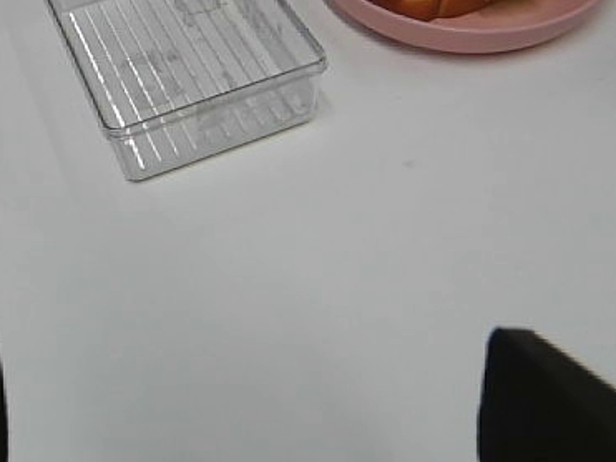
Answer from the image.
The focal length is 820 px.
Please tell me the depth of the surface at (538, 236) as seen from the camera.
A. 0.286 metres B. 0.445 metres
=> B.
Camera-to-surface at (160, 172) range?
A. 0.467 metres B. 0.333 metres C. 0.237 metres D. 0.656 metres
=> A.
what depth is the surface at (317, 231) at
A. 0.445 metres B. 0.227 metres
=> A.
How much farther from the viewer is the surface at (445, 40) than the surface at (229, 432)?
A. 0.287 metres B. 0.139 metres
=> B.
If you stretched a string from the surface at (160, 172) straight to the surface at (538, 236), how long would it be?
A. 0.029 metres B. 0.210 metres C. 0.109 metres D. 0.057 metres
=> B.
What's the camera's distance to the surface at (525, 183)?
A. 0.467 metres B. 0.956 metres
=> A.
